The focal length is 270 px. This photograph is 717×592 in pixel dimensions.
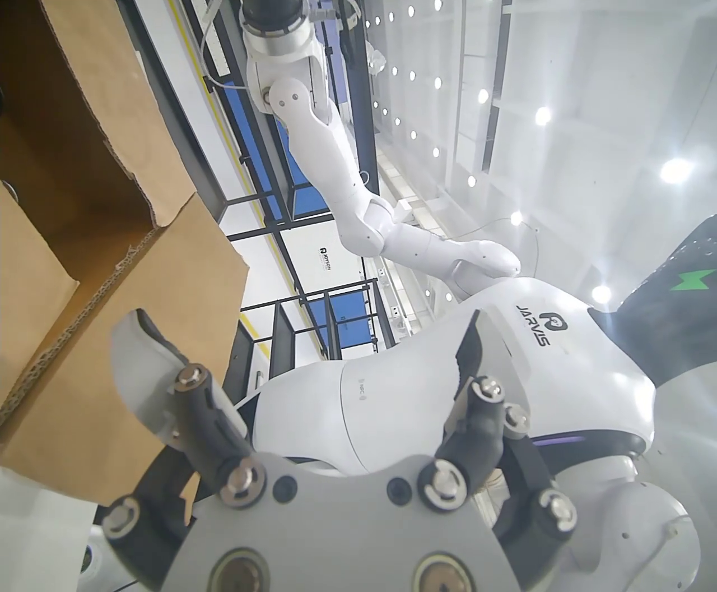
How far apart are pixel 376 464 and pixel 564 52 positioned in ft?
16.714

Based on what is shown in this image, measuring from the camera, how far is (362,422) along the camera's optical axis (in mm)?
434

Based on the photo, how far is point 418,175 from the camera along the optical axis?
6194 mm

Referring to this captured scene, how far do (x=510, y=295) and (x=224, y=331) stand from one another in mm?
411

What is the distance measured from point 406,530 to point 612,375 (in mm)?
434

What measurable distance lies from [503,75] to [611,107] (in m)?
1.718

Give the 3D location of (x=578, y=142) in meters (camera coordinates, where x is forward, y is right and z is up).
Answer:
(3.325, 3.141, 2.101)

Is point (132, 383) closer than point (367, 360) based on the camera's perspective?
Yes

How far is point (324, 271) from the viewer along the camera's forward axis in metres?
3.731

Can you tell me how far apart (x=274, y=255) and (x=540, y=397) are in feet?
10.659

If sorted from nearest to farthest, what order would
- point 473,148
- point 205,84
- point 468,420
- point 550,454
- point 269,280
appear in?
point 468,420 → point 550,454 → point 205,84 → point 269,280 → point 473,148

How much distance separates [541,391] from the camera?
32.3 centimetres

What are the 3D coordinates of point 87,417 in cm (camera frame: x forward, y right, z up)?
(13.5, -13.7, -6.3)

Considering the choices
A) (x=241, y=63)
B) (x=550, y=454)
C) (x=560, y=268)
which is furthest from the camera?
(x=560, y=268)

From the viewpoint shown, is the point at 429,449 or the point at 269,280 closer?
the point at 429,449

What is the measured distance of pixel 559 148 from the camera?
355.7cm

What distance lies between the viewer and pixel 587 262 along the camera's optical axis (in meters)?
3.721

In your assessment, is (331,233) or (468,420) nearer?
(468,420)

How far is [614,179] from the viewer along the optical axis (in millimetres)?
3089

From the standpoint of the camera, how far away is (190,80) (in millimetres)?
1982

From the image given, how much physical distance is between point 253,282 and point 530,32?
193.72 inches

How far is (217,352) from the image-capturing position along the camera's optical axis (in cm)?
26.9

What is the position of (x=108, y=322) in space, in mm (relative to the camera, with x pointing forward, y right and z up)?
(163, -148, -14)
